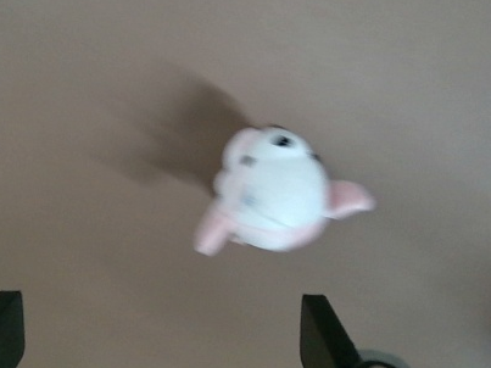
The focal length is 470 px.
<question>Along the approach axis only, how far from the fingertips to the small pale pink-and-white puppy plush (centimetres)? Digits only.</question>
<answer>25.8</answer>
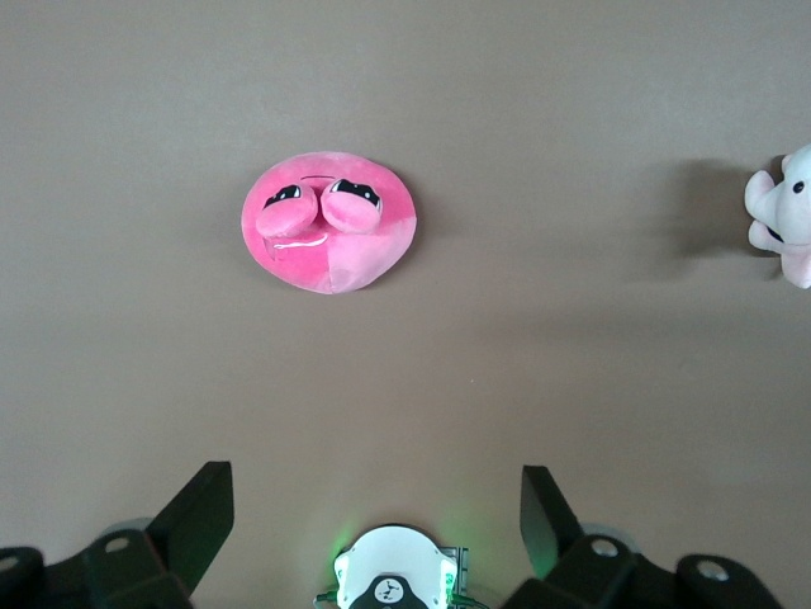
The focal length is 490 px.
<question>Along the approach axis only, how far from the fingertips to the pink toy (centimetres)? Digits only.</question>
<answer>29.8</answer>
